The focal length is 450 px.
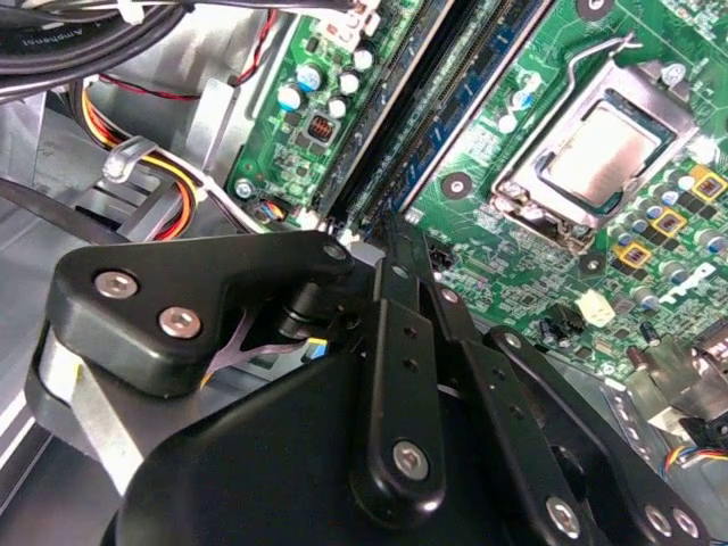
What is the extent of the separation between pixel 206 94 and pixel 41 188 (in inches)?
2.52

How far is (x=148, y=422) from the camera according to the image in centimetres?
7.0

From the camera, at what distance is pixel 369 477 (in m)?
0.063

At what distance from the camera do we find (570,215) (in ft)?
0.597

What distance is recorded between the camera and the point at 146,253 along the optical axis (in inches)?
3.44

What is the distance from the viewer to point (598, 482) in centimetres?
9.0

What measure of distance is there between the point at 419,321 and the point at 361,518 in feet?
0.160

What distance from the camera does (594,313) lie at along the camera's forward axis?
202mm

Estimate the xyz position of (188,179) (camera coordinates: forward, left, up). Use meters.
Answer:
(0.161, 0.063, 0.032)

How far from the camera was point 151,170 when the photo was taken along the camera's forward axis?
0.162 metres

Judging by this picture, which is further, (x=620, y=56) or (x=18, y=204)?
(x=620, y=56)

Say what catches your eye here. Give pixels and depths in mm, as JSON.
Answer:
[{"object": "silver processor socket", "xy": [603, 149], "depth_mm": 165}]

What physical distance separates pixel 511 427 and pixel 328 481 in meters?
0.037

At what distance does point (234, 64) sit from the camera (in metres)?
0.169

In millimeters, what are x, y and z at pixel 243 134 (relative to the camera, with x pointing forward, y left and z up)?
(179, 47, 54)

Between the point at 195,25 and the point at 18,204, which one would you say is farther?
the point at 195,25

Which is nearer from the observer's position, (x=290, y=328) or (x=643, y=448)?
(x=290, y=328)

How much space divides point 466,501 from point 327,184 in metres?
0.127
